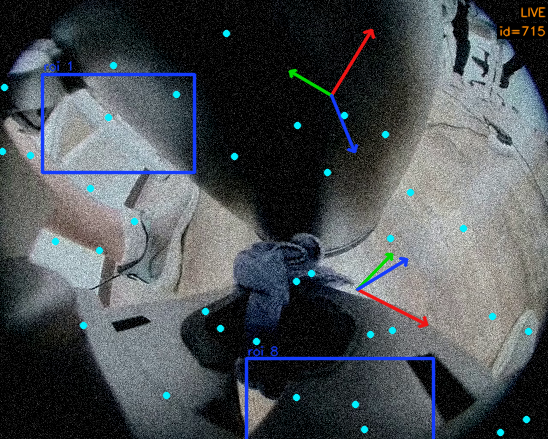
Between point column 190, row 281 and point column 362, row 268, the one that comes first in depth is point column 362, row 268.
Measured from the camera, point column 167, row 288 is 19.7 cm away.
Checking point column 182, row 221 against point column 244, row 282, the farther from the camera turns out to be point column 182, row 221.
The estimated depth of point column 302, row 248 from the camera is 10.0 cm.
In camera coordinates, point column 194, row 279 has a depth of 21.3 cm.
